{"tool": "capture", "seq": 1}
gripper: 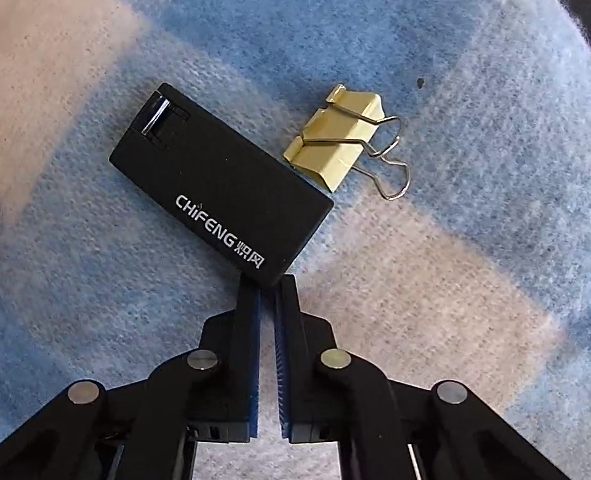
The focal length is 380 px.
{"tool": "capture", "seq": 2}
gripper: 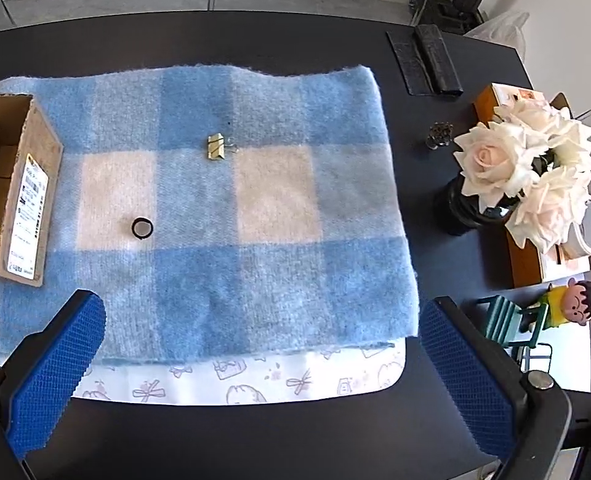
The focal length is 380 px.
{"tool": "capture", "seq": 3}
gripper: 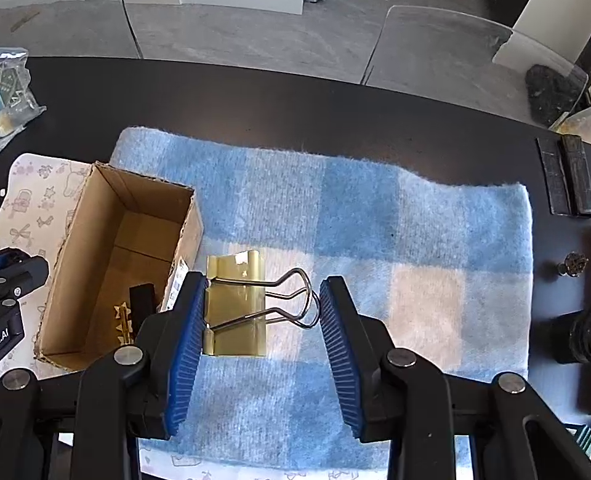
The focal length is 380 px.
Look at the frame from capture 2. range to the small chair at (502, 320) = 48.0 cm
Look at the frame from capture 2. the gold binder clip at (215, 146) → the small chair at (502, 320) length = 46.5 cm
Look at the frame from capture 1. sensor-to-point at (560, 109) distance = 11.1 cm
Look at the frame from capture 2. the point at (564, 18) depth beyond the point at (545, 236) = 75.1 cm
